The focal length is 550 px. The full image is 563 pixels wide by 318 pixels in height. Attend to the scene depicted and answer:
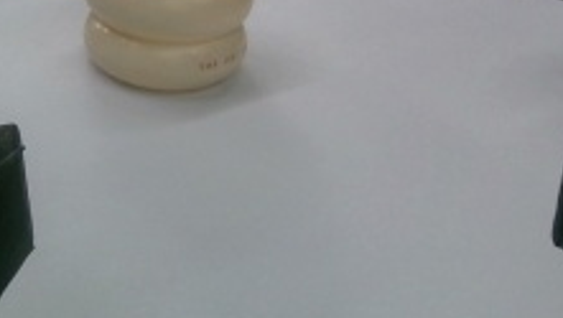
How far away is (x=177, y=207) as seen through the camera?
9.85 inches

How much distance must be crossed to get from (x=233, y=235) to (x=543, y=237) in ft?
0.492

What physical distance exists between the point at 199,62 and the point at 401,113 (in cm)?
13.0

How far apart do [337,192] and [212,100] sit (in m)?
0.098

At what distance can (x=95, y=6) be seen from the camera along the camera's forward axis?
0.298m

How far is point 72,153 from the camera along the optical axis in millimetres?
267

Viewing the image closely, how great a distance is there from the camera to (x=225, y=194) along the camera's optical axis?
0.263 metres

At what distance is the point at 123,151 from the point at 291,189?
0.284 feet

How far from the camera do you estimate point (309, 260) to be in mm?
240

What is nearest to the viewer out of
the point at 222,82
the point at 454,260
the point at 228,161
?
the point at 454,260

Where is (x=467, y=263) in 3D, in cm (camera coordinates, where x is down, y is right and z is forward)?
(4.5, 8.1, 25.6)

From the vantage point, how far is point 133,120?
0.297m

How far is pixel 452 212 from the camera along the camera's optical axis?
28.3cm

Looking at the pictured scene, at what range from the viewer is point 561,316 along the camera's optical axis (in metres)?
0.241

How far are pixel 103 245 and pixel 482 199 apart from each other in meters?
0.190

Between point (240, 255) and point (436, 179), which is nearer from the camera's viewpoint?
point (240, 255)

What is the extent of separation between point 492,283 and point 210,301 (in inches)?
4.79

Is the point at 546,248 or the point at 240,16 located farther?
the point at 240,16

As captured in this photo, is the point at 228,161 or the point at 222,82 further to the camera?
the point at 222,82

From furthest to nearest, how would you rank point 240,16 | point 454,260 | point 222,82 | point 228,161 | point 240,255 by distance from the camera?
1. point 222,82
2. point 240,16
3. point 228,161
4. point 454,260
5. point 240,255

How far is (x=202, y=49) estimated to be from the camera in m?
0.312

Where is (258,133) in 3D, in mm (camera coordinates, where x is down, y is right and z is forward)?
(-15, -13, 308)

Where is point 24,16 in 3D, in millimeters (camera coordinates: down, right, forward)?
(-101, -184, 372)
